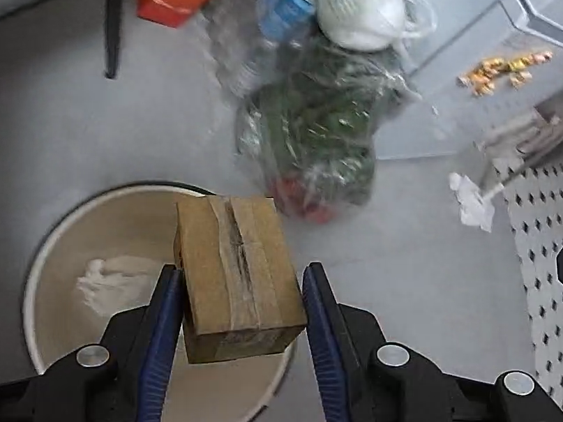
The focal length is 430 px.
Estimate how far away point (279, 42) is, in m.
0.770
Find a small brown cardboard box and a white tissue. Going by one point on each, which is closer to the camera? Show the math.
Small brown cardboard box: pixel (237, 273), depth: about 11.9 cm
White tissue: pixel (108, 280), depth: about 53.1 cm
Compare the depths: 11.9 < 53.1
Closer to the camera: small brown cardboard box
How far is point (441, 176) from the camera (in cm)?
113.7
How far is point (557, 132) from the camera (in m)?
1.072
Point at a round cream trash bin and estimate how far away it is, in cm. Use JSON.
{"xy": [52, 259], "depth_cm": 34.2}
